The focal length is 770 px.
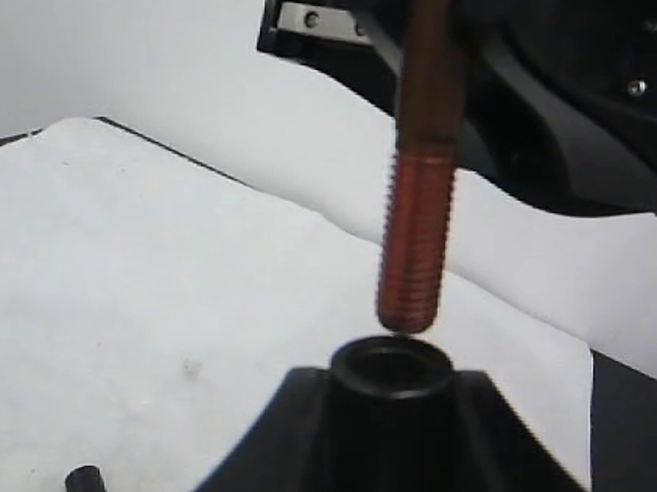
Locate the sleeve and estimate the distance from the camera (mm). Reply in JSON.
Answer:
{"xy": [388, 469], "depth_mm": 102}

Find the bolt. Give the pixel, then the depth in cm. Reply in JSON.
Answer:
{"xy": [411, 243], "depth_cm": 10.5}

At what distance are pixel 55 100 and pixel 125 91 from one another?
98 millimetres

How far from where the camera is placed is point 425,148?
100 millimetres

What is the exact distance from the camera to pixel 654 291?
2.383ft

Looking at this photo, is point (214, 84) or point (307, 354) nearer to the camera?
point (307, 354)

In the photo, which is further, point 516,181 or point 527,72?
point 516,181

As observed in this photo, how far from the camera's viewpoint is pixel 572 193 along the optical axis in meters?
0.15

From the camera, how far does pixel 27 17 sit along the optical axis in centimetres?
87.6

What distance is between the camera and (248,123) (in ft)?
2.69

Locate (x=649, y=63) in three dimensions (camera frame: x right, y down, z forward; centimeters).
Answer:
(5.6, -3.2, 13.0)

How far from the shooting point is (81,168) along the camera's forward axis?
75.9cm

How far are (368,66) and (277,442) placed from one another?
0.12m

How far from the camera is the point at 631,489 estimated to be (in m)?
0.57

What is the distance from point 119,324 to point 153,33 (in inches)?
15.34

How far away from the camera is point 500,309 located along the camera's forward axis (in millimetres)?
767

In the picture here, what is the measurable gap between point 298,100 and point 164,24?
16.7 cm

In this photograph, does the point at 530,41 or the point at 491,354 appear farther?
the point at 491,354

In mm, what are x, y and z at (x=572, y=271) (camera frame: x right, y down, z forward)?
(240, 25, 750)
